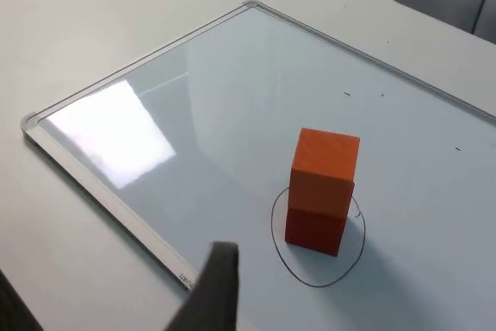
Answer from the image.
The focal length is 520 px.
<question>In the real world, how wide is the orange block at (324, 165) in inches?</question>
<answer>1.9 inches</answer>
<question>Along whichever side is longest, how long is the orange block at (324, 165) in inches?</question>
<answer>2.7 inches</answer>
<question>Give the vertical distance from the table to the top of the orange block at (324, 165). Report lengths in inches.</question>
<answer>4.3 inches</answer>
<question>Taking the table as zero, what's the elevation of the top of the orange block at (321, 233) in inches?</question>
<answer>2.1 inches</answer>
